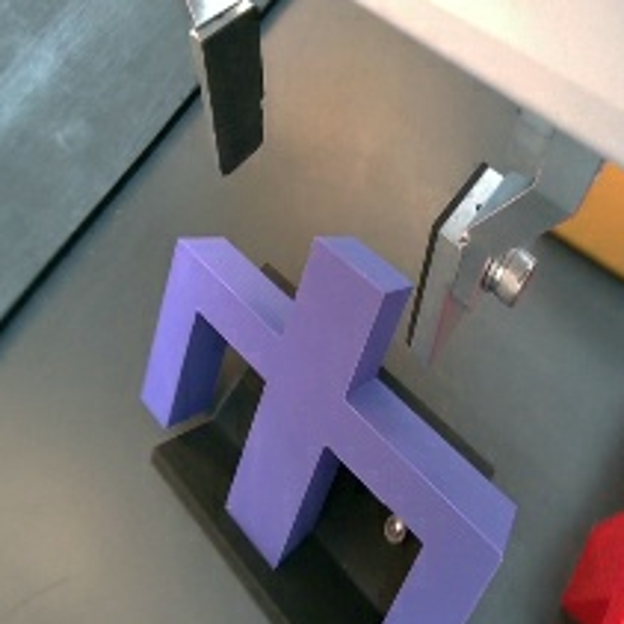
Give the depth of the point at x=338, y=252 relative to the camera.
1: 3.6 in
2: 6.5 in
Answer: 2
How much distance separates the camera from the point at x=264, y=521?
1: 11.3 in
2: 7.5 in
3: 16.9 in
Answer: 2
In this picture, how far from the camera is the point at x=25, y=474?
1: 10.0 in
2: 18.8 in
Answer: 1
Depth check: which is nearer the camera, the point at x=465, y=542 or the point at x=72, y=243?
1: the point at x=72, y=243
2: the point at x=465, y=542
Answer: 2
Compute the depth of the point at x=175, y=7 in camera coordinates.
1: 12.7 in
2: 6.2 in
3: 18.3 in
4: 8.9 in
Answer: 1
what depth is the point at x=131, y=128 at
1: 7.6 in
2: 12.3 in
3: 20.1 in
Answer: 2
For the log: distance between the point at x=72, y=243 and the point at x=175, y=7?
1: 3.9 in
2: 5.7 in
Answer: 2
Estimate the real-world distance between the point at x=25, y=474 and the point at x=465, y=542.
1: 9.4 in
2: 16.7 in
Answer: 1
